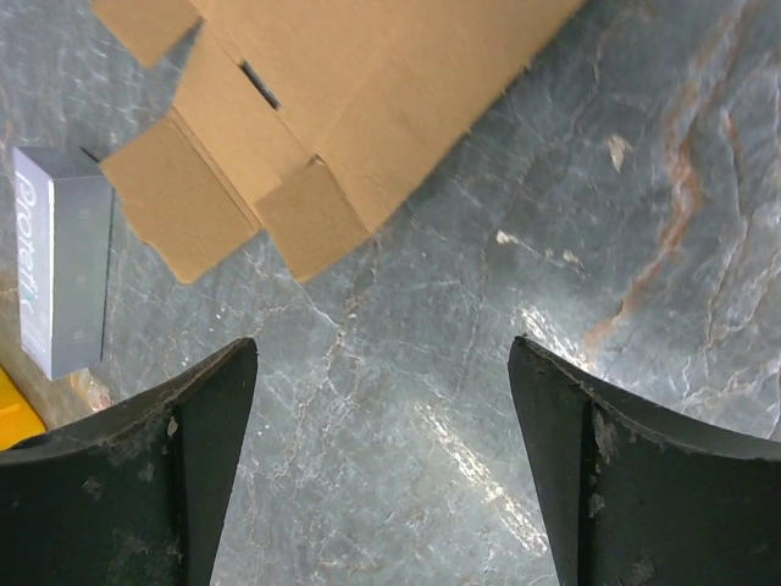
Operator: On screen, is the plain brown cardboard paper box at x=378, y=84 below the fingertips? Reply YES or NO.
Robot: NO
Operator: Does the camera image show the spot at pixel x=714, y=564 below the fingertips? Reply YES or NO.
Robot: YES
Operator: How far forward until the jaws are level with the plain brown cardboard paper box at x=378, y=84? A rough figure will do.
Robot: 10 cm
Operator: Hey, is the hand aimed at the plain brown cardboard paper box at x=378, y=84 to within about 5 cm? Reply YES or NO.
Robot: YES
